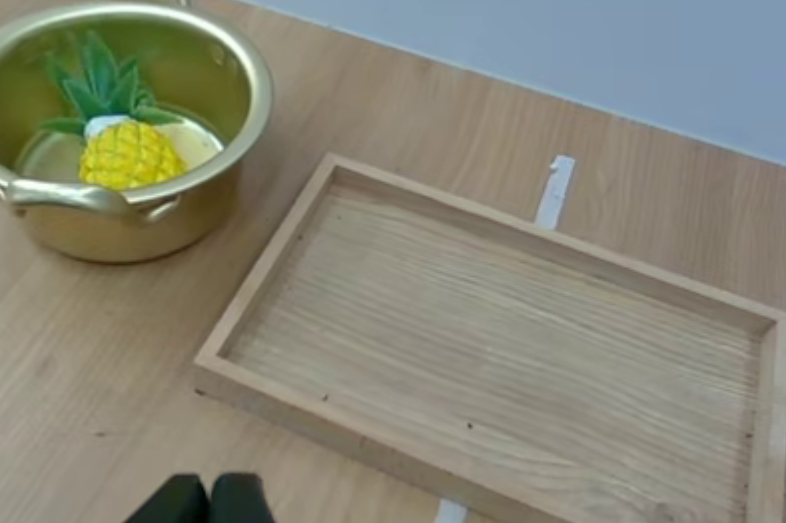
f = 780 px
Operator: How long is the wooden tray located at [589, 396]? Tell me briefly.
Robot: 258 millimeters.
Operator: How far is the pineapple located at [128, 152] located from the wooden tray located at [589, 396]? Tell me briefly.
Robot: Somewhere around 258 millimeters.
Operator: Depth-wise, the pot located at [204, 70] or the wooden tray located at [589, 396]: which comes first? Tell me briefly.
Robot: Should be the wooden tray.
